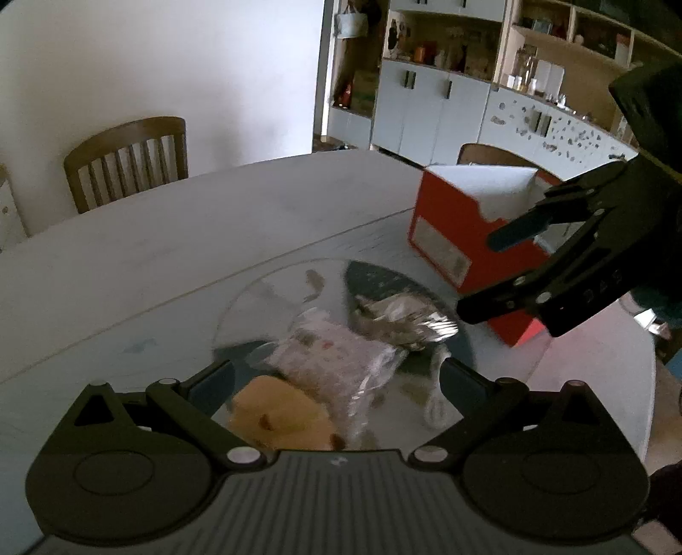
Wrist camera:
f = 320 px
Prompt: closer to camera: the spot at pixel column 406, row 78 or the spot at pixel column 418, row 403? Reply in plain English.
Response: In the depth comparison of the spot at pixel column 406, row 78 and the spot at pixel column 418, row 403, the closer one is the spot at pixel column 418, row 403.

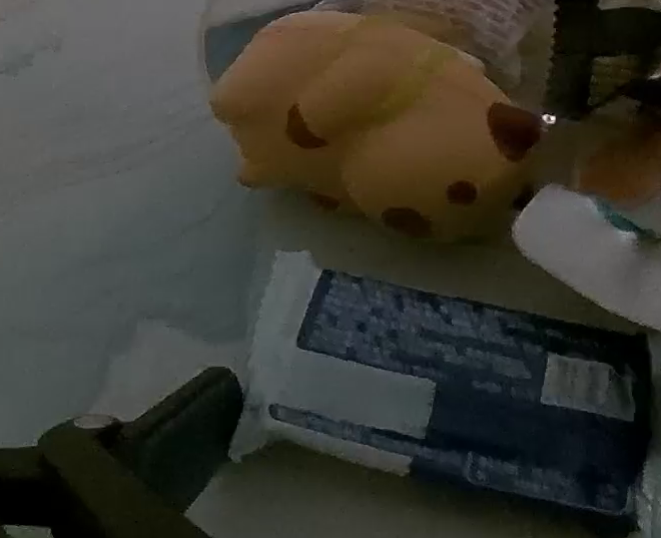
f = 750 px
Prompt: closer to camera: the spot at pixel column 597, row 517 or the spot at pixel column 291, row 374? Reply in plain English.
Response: In the depth comparison of the spot at pixel column 597, row 517 and the spot at pixel column 291, row 374, the closer one is the spot at pixel column 597, row 517.

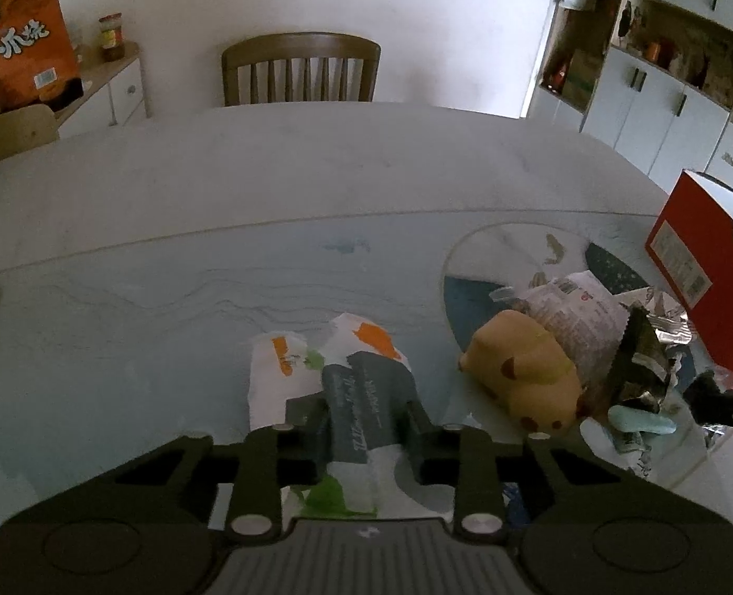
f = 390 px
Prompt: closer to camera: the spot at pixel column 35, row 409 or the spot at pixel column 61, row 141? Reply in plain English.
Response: In the depth comparison of the spot at pixel column 35, row 409 and the spot at pixel column 61, row 141, the closer one is the spot at pixel column 35, row 409.

